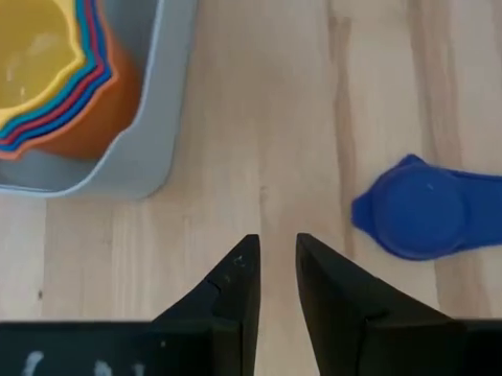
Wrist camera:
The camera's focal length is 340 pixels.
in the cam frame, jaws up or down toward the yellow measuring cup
up

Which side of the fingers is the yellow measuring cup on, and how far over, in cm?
13 centimeters left

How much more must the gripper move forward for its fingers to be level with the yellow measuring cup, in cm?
9 centimeters

